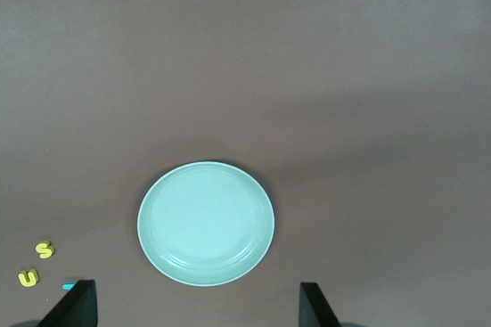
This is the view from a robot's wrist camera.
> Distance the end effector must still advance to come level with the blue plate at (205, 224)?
0.352 metres
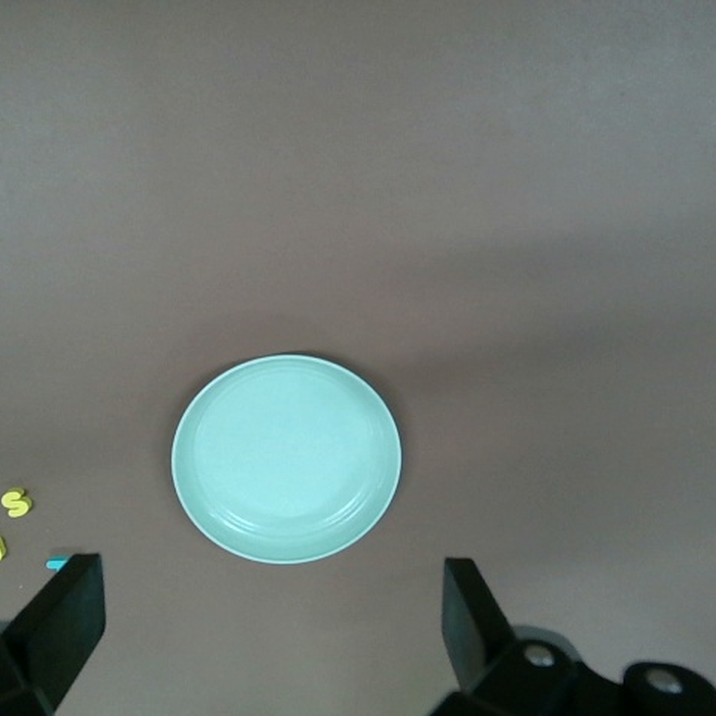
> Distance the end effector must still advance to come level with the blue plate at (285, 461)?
0.353 metres
